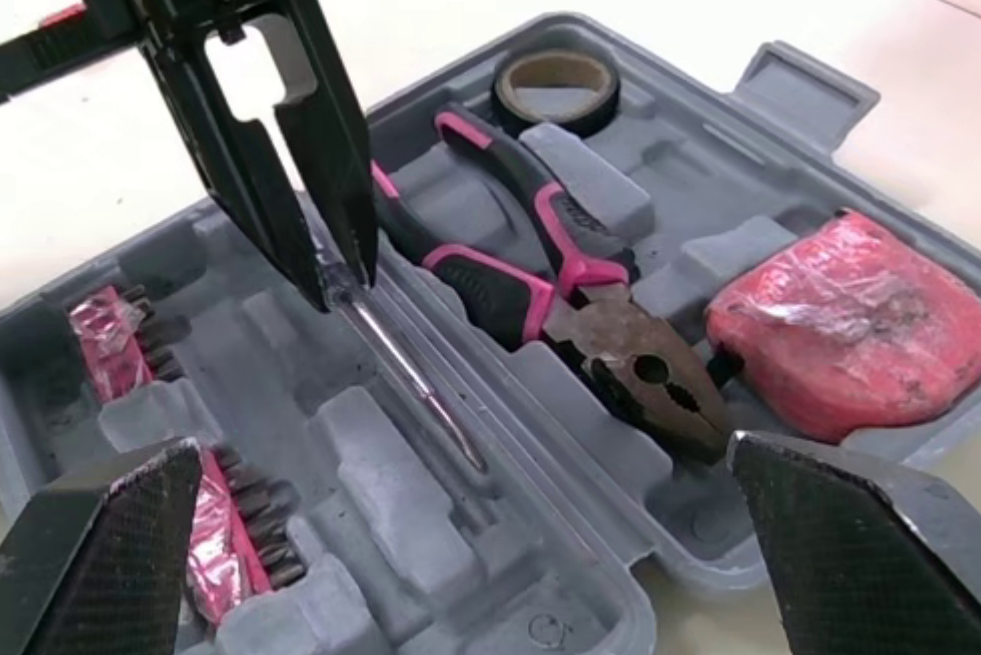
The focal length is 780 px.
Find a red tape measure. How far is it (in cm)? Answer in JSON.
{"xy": [849, 327], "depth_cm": 18.9}
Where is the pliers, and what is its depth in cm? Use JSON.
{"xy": [615, 337], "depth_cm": 20.5}
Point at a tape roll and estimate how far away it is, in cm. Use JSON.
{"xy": [557, 85], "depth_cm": 27.6}
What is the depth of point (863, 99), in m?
0.213
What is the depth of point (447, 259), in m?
0.229
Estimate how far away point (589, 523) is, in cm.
17.8
